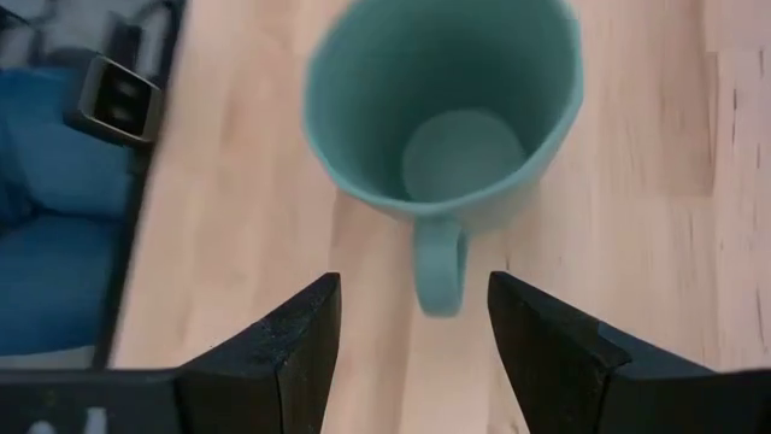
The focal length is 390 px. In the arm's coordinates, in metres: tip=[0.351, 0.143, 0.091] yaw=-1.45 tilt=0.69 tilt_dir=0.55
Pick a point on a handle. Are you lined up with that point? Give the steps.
Handle: pixel (440, 246)
Spot straight below the gripper: (433, 289)
Error right in the image ≈ 0.004 m
Error up in the image ≈ 0.014 m
Image right, in the arm's axes = (cos(yaw), sin(yaw)) = (cos(-1.45), sin(-1.45)) = (0.121, -0.993)
Image up, in the arm's axes = (-sin(yaw), cos(yaw)) = (0.993, 0.121)
Move = error right * image right + error up * image up = 0.004 * (0.121, -0.993) + 0.014 * (0.993, 0.121) = (0.014, -0.002) m
Goal = tip + move = (0.351, 0.143) + (0.014, -0.002) = (0.365, 0.141) m
Distance to move = sqrt(0.014^2 + (-0.002)^2) = 0.014 m
Lined up (within 0.02 m)? 0.014 < 0.02, so yes
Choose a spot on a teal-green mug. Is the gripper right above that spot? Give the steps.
Teal-green mug: pixel (446, 83)
Spot straight below the gripper: (433, 289)
Error right in the image ≈ 0.001 m
Error up in the image ≈ 0.100 m
Image right, in the arm's axes = (cos(yaw), sin(yaw)) = (cos(-1.45), sin(-1.45)) = (0.121, -0.993)
Image up, in the arm's axes = (-sin(yaw), cos(yaw)) = (0.993, 0.121)
Move = error right * image right + error up * image up = 0.001 * (0.121, -0.993) + 0.100 * (0.993, 0.121) = (0.099, 0.011) m
Goal = tip + move = (0.351, 0.143) + (0.099, 0.011) = (0.450, 0.154) m
Distance to move = sqrt(0.099^2 + 0.011^2) = 0.100 m
Lined up (within 0.02 m)? 0.100 >= 0.02, so no
